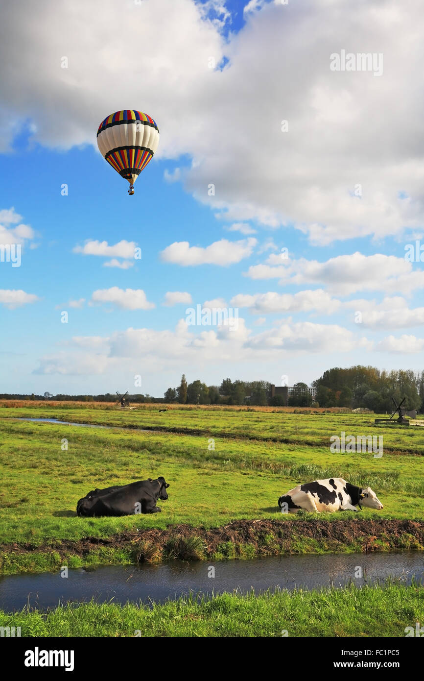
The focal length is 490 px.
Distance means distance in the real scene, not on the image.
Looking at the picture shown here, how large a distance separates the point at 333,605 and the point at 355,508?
8.33 m

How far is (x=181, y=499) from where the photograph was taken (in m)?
16.7

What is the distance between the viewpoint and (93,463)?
2442 cm

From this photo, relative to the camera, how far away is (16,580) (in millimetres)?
9938

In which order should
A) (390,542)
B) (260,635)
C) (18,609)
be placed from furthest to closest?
(390,542) > (18,609) > (260,635)

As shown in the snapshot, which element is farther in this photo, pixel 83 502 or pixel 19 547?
pixel 83 502

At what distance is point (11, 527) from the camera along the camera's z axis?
12344mm

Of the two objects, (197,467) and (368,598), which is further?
(197,467)

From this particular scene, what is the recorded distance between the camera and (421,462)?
2953cm

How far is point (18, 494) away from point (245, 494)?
7917 millimetres

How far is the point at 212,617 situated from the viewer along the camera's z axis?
297 inches

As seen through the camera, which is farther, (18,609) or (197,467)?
(197,467)

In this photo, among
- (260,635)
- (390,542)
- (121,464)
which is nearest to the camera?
(260,635)

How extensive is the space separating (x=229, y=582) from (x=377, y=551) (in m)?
4.83

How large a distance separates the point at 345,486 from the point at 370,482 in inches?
178

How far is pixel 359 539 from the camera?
1307 cm

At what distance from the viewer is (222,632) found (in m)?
7.04

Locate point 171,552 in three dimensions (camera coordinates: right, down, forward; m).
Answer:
(-0.97, 5.05, 11.57)

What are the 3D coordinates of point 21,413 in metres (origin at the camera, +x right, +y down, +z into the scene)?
(-29.05, 11.10, 74.12)

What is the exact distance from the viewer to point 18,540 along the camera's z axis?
1158 centimetres

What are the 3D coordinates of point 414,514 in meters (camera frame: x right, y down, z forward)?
(6.34, 5.45, 15.20)

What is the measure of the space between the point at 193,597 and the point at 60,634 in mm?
2770

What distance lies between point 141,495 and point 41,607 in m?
6.53
